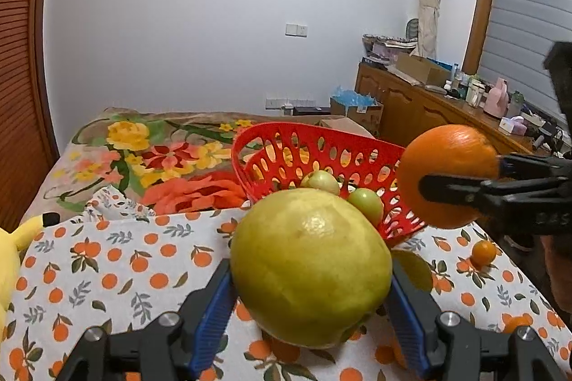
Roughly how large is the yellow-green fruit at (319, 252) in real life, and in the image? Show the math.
True span ≈ 5.4 cm
Edges: (254, 318), (360, 212)
Span in the image = √((360 - 254)² + (318 - 212)²) = 150 px
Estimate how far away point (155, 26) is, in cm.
143.9
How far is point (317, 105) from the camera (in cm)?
230.3
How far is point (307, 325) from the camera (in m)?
0.08
